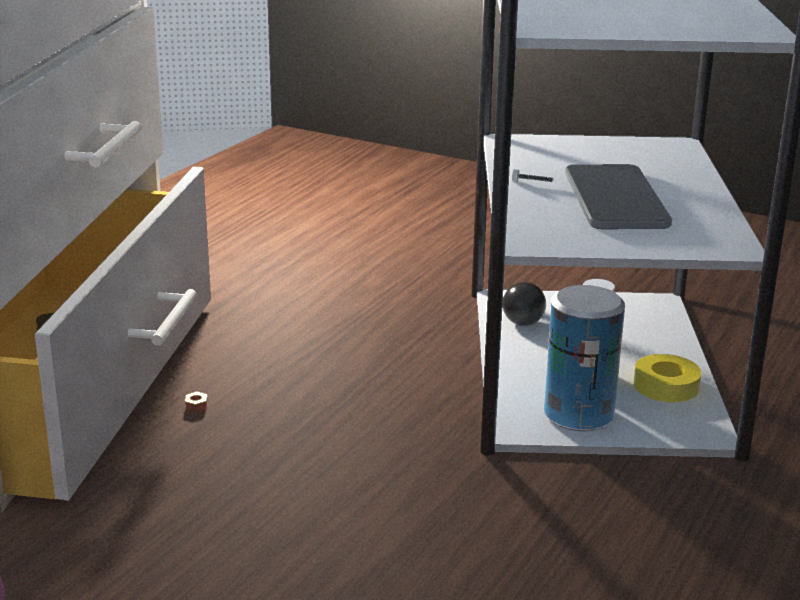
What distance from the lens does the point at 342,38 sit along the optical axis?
74.93 inches

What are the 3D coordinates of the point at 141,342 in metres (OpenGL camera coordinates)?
(-0.244, -0.040, -1.195)

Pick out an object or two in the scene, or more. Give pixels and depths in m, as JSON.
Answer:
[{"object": "nut", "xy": [196, 402], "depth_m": 1.202}, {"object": "phone", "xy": [617, 197], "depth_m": 1.172}]

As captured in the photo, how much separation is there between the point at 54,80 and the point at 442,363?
18.91 inches

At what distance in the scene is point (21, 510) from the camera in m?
1.057

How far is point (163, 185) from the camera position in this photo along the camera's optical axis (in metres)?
1.765

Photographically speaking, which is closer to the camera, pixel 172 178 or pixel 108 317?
pixel 108 317

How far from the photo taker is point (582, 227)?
112.6 cm

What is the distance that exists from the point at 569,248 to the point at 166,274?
41.2 cm

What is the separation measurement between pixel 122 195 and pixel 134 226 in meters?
0.037

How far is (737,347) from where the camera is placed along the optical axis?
1.341 m

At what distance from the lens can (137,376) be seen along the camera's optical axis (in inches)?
46.92

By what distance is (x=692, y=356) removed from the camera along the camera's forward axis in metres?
1.304

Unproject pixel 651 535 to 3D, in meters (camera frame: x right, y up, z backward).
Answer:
(0.206, -0.193, -1.036)

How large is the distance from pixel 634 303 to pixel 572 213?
0.960 feet

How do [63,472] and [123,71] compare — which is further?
[123,71]

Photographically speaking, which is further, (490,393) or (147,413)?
(147,413)

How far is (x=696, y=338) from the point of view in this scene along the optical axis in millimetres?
1341
